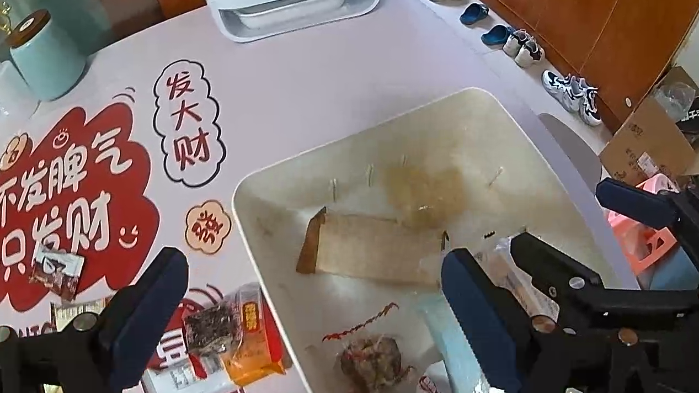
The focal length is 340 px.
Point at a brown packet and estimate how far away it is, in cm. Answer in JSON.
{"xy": [368, 250], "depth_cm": 28.0}
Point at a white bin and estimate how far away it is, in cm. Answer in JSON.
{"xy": [269, 184], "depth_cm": 25.9}
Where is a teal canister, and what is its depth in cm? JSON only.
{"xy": [46, 57], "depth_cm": 38.8}
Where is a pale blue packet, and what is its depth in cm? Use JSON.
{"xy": [457, 360], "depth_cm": 21.4}
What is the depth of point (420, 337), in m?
0.247
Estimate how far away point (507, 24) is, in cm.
157.5
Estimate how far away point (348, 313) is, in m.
0.263
